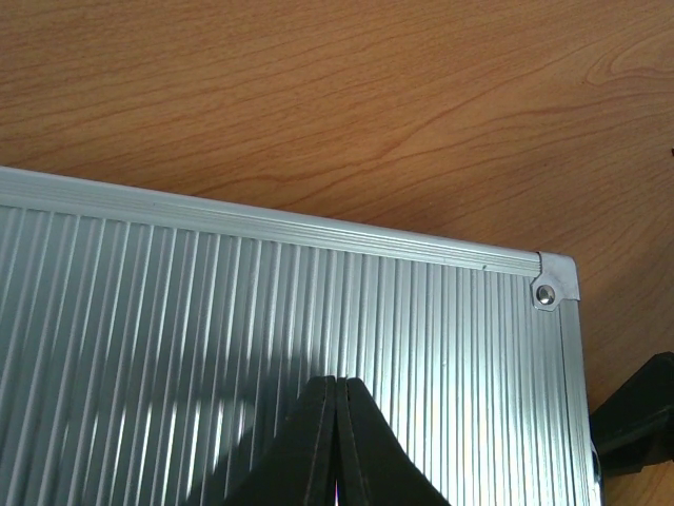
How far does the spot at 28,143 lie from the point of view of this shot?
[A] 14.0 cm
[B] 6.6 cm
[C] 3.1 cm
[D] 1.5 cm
[A] 14.0 cm
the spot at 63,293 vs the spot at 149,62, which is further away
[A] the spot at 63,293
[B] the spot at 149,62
[B] the spot at 149,62
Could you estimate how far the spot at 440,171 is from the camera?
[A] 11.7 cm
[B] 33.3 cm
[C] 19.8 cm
[C] 19.8 cm
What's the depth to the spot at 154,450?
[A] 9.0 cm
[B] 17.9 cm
[A] 9.0 cm
